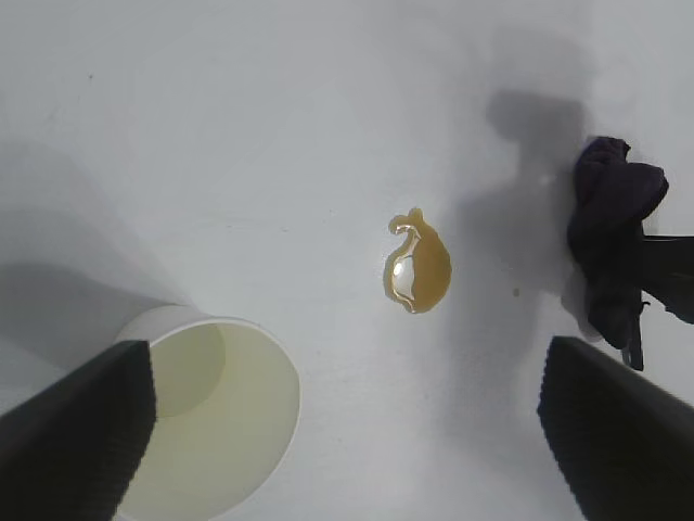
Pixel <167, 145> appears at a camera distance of 25 centimeters.
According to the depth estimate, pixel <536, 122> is 35 centimeters from the camera.
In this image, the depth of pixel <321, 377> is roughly 30 centimeters.
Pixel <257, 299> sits 28 centimeters from the camera.
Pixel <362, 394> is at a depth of 31 centimeters.
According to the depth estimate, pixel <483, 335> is 35 centimeters from the camera.
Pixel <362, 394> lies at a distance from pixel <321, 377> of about 3 centimeters.
